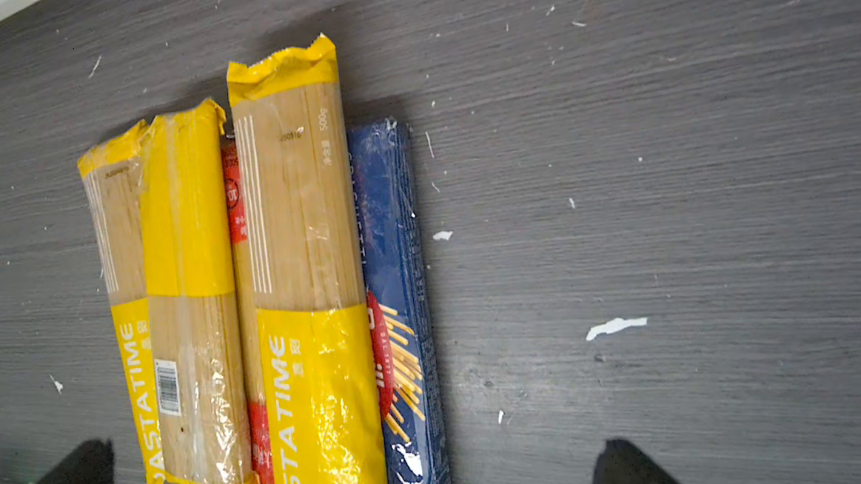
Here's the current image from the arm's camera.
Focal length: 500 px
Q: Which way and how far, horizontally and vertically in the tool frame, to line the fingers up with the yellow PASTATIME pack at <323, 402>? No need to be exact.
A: 3 centimeters left, 16 centimeters down
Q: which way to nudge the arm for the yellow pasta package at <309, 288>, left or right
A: left
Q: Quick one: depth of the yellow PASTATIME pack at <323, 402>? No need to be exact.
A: around 30 centimeters
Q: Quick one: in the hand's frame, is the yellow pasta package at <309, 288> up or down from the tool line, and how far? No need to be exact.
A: 11 centimeters down
